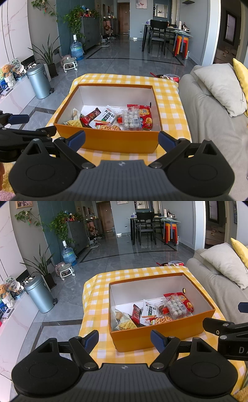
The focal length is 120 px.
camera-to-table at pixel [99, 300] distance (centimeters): 52.2
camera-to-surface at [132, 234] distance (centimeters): 277.1
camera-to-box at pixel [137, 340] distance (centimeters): 28.0
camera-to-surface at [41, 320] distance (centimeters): 107.0
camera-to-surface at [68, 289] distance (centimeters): 145.2
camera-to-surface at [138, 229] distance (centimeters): 252.3
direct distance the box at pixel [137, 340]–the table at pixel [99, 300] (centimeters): 30.3
